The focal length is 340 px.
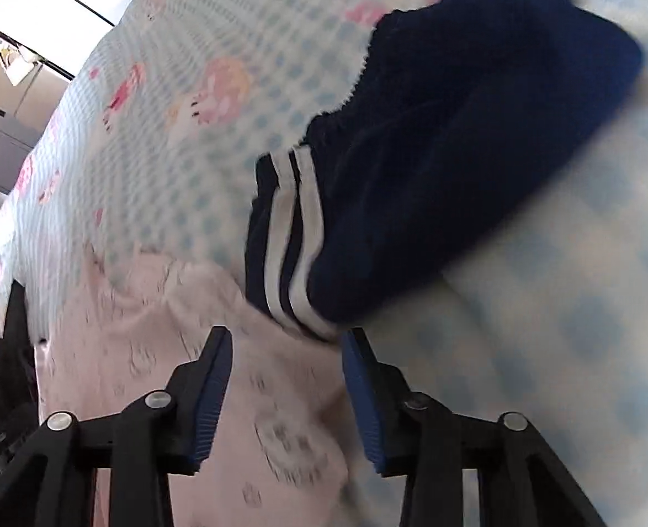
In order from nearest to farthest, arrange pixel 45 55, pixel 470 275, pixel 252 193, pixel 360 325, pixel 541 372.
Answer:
1. pixel 541 372
2. pixel 470 275
3. pixel 360 325
4. pixel 252 193
5. pixel 45 55

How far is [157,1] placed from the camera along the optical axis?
573mm

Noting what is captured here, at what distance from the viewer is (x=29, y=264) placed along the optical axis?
594 millimetres

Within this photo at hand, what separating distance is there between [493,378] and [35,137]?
3.009m

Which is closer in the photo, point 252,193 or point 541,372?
point 541,372

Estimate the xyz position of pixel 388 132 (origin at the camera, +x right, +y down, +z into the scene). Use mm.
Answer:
(28, -54, 133)

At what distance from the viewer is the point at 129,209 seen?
0.355 metres

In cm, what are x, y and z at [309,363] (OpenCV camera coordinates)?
(-0.6, 5.1, 16.7)

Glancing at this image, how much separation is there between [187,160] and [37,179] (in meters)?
0.878

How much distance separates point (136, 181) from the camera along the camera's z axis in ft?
1.218

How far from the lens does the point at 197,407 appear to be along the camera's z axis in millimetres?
75

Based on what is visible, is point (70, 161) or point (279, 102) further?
point (70, 161)

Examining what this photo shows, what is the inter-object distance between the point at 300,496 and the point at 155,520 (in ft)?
0.397

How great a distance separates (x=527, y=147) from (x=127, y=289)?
13.47 inches

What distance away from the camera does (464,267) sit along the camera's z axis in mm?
117

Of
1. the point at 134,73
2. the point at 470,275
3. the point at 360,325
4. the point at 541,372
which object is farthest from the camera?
the point at 134,73

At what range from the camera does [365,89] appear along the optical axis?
15.2 centimetres

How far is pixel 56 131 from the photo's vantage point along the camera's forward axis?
73.7 cm

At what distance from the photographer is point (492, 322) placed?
0.105m

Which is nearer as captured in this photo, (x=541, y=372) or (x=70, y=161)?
(x=541, y=372)

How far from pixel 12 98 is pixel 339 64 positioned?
2.342 metres

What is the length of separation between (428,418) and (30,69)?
2.315m

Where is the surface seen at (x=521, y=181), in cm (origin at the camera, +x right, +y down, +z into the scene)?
(6.4, -2.5, 9.3)
